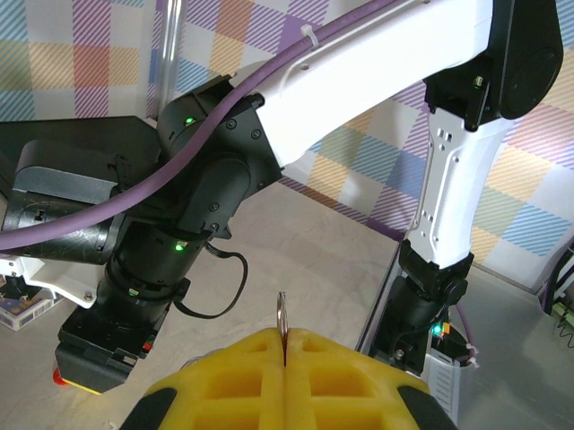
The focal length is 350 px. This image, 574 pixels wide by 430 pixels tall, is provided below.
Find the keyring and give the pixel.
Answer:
[282,315]

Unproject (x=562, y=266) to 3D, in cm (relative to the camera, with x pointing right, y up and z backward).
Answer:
(54.3, -9.7, -67.4)

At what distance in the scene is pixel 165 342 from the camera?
390 millimetres

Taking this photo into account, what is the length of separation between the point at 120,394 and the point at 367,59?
0.355m

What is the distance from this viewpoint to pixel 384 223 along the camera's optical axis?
83.8cm

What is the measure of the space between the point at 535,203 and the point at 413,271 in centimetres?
39.7

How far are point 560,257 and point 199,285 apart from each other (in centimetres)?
69.4

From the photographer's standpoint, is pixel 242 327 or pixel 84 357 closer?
pixel 84 357

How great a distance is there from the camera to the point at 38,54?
2.149 feet

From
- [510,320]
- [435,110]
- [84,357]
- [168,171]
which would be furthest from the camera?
[510,320]

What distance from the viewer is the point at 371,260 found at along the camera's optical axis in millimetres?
661

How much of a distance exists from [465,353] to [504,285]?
29.0 centimetres

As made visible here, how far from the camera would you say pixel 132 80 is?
87.6 cm

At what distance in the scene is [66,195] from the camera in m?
0.199

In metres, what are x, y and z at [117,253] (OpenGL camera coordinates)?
(-0.118, -0.026, -0.251)

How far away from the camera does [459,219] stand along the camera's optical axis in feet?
1.283

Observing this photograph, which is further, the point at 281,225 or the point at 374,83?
the point at 281,225

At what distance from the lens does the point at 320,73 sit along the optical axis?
0.704ft
